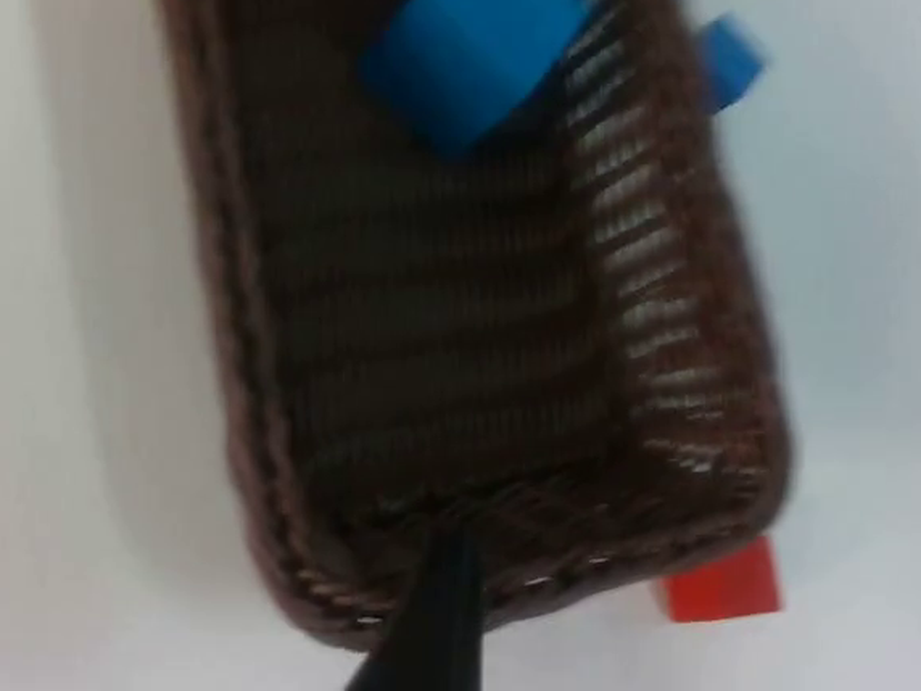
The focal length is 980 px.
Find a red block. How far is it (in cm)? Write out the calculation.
Location: (735, 587)
Edge pixels: (667, 592), (774, 573)
Size in pixels = sqrt((774 - 667)**2 + (592 - 573)**2) = 109 px
Actual size ~ 4.0 cm
Distance from the camera = focal length * actual size / size in pixels = 980 * 4.0 / 109 = 36.0 cm
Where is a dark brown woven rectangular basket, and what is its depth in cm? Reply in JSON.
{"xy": [509, 345], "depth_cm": 36.6}
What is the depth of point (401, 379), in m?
0.345
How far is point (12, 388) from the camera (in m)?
0.302
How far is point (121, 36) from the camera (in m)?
0.344
